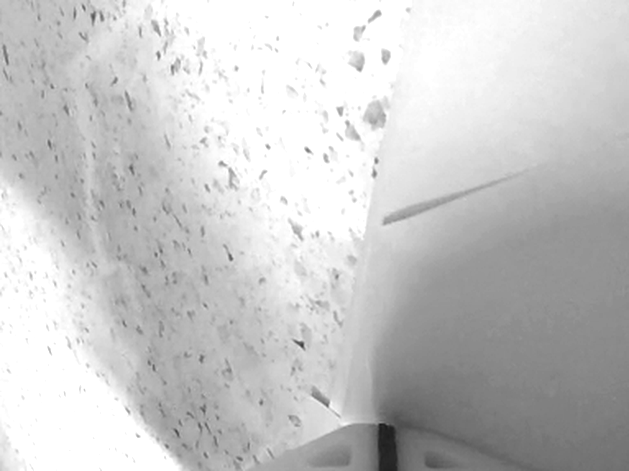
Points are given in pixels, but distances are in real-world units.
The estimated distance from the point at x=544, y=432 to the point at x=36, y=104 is 0.152 m.
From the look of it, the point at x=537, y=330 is 0.068 m from the camera.
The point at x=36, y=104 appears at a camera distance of 0.173 m.
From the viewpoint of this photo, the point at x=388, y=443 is 0.081 m away.
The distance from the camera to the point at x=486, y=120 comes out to 0.065 m.
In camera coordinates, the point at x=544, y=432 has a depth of 0.072 m.
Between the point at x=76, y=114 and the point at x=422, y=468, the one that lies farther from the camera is the point at x=76, y=114.
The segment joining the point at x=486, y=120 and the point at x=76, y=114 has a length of 0.117 m.
